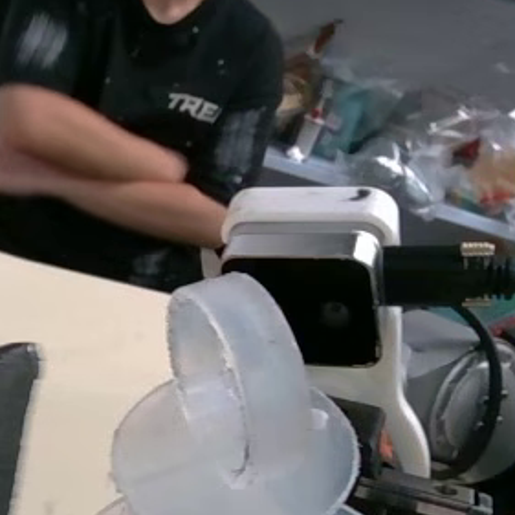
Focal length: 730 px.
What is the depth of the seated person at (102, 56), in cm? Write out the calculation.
True size ≈ 37.6 cm
Endpoints: (3, 29), (278, 106)
Size in pixels = sqrt((278 - 3)^2 + (106 - 29)^2) = 286 px
Depth = focal length * true size / size in pixels = 730 * 37.6 / 286 = 96.0 cm
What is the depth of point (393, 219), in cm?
20.0
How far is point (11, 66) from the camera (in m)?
0.91
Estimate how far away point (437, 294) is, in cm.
19.8
